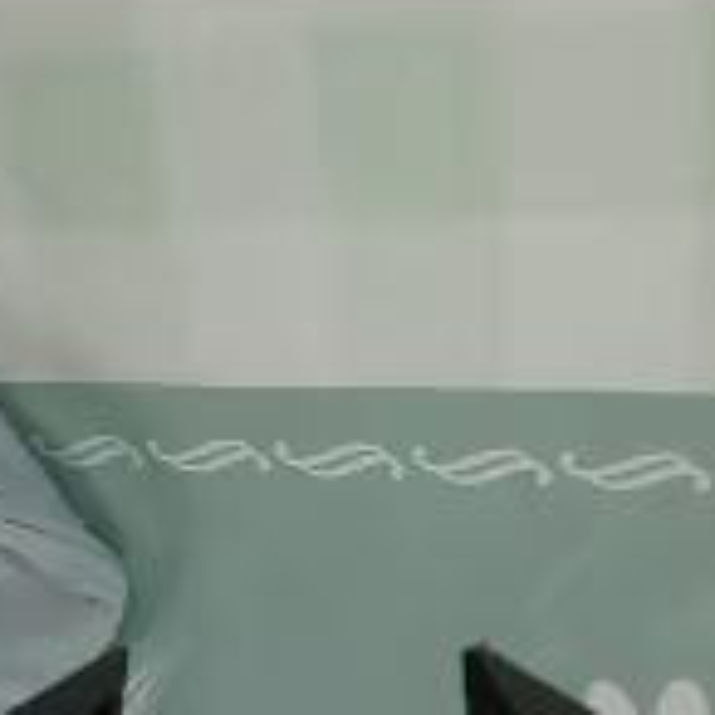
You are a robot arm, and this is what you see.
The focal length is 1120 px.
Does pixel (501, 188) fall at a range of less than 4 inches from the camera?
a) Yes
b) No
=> b
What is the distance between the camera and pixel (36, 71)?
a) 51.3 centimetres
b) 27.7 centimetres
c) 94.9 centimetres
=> b
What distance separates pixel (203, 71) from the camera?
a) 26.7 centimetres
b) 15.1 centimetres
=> a
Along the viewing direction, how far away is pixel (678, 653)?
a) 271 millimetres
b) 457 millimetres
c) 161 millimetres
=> a
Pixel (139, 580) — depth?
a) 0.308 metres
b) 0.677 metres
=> a
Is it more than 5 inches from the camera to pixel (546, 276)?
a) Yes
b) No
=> a
